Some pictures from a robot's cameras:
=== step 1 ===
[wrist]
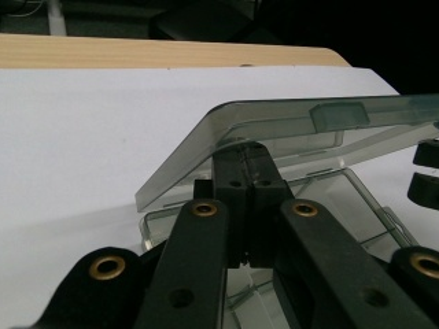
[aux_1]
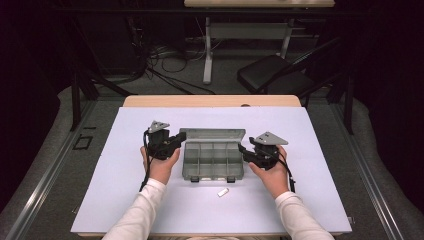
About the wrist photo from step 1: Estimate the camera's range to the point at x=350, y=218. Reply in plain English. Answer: Measured from the camera, the point at x=350, y=218 is 266 mm away.
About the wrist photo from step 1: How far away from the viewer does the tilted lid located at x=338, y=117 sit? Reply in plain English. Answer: The tilted lid located at x=338, y=117 appears at a camera distance of 102 mm.
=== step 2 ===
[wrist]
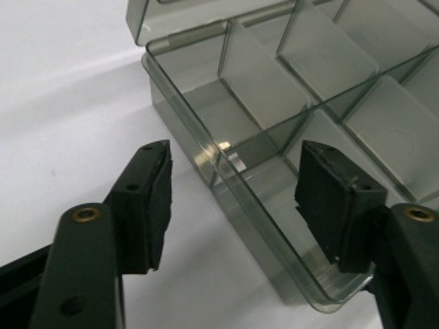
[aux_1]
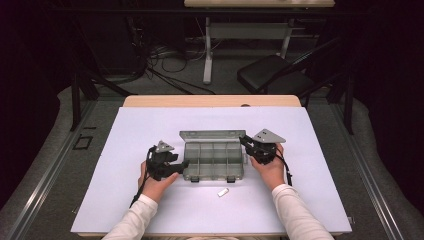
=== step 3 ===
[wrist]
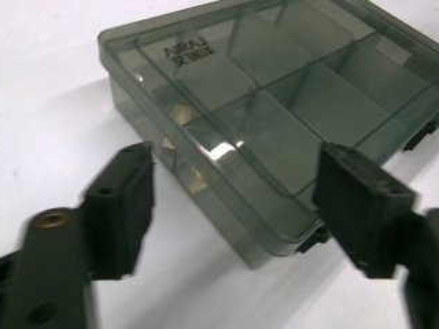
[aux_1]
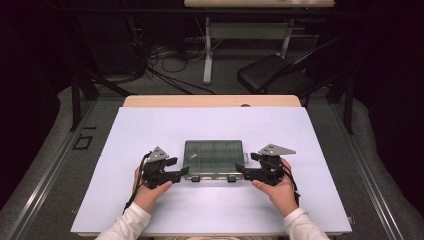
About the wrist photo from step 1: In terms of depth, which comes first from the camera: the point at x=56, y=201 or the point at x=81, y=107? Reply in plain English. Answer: Depth-wise, of the point at x=56, y=201 and the point at x=81, y=107, the nearer is the point at x=56, y=201.
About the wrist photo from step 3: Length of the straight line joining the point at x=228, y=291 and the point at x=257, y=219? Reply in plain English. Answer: Measured point to point, the point at x=228, y=291 and the point at x=257, y=219 are 44 mm apart.
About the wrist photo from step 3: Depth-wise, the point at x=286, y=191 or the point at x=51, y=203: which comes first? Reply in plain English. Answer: Of the point at x=286, y=191 and the point at x=51, y=203, the camera is closer to the point at x=286, y=191.
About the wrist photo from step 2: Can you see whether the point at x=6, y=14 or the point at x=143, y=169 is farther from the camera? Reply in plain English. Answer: In terms of distance to the camera, between the point at x=6, y=14 and the point at x=143, y=169 the larger belongs to the point at x=6, y=14.
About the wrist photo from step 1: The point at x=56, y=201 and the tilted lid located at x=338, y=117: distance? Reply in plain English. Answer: The vector from the point at x=56, y=201 to the tilted lid located at x=338, y=117 has a length of 204 mm.
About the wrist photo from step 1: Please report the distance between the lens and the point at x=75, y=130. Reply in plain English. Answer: The distance between the lens and the point at x=75, y=130 is 263 mm.
